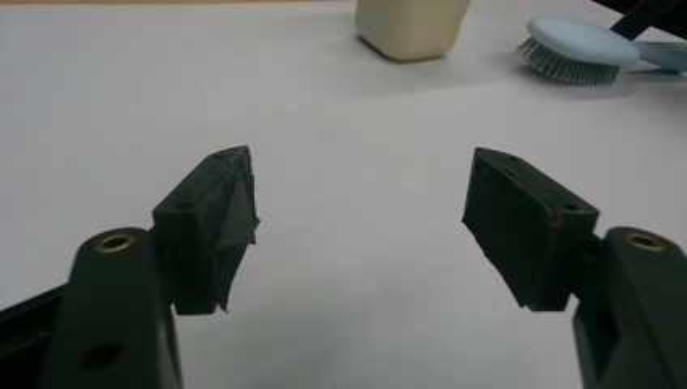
The spot at pixel <456, 51> lies at roughly 14.3 in from the camera.
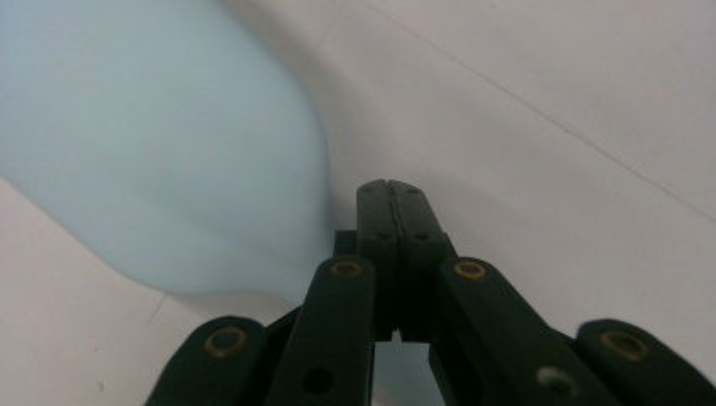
The spot at pixel <210, 290> lies at roughly 4.5 in from the camera.
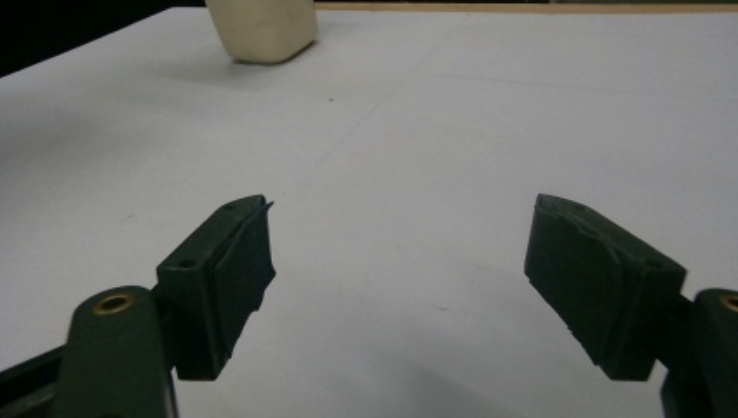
The spot at pixel <366, 399> lies at roughly 5.0 in from the camera.
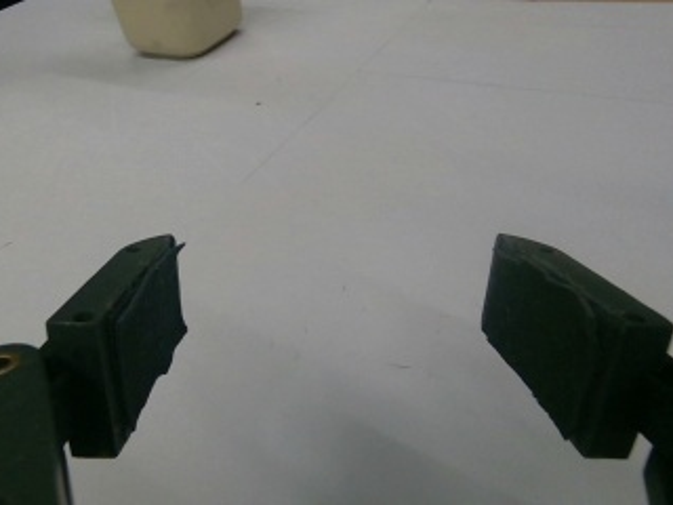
The spot at pixel <398, 95> lies at roughly 10.8 in from the camera.
